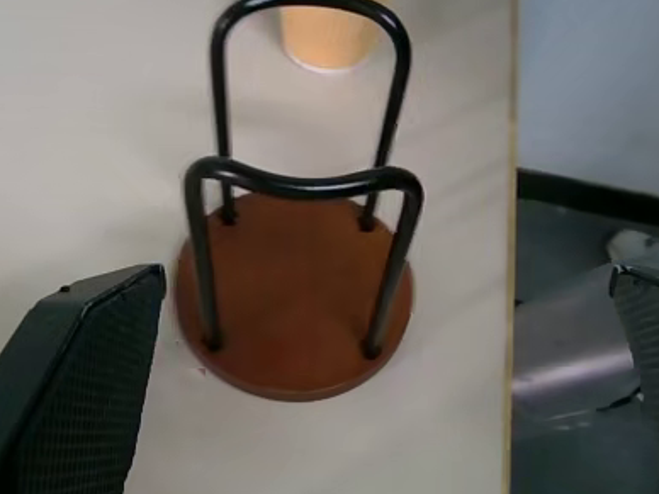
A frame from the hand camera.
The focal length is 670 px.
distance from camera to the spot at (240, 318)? Maybe 285 millimetres.
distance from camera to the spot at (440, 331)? Maybe 299 millimetres.
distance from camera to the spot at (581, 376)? Maybe 468 millimetres.
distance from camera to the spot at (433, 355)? Maybe 293 millimetres.
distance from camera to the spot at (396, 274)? Maybe 228 millimetres.
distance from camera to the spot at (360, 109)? Maybe 371 millimetres.
